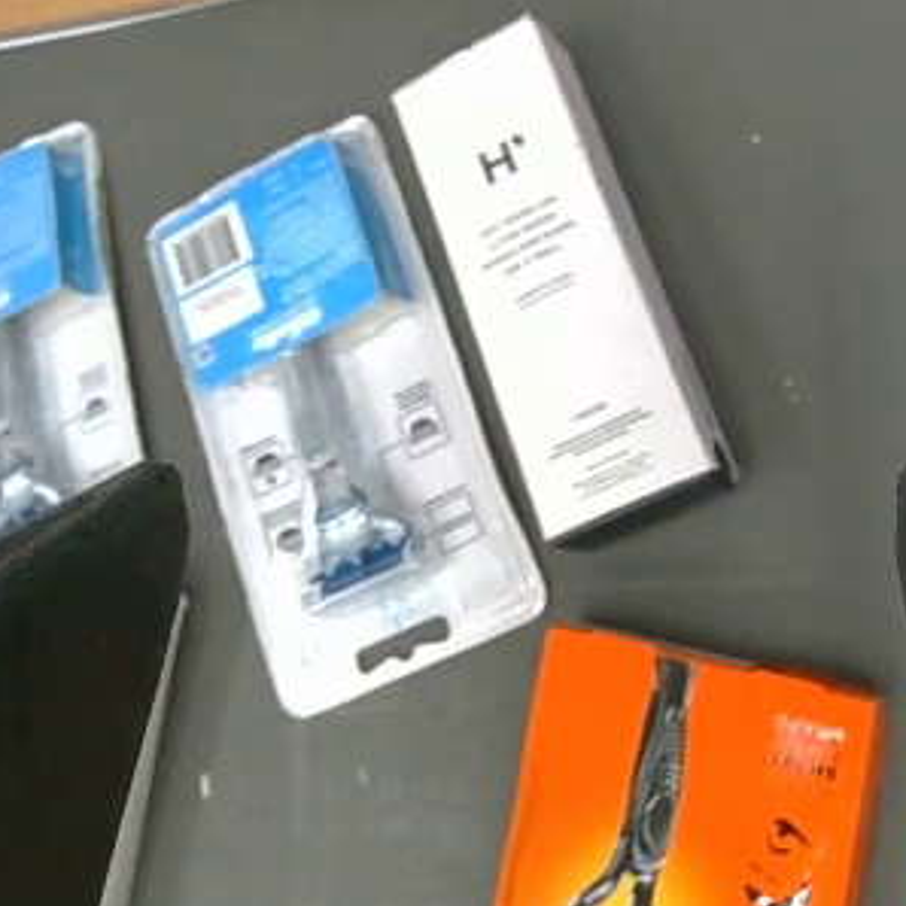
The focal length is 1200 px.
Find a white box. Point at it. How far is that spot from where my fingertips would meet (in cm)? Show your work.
Where the fingertips would meet: at (538, 485), depth: about 14.9 cm
White box: at (606, 405), depth: about 35.8 cm
Ahead = object depth - fingertip depth = 35.8 - 14.9 = 20.9 cm
Right of the fingertips: about 1.5 cm
Down from the fingertips: about 0.5 cm
Distance = sqrt(ahead^2 + right^2 + down^2) = sqrt(20.9^2 + 1.5^2 + 0.5^2) = 21.0 cm
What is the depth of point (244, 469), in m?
0.431
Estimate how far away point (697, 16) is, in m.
0.419
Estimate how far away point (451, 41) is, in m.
0.450
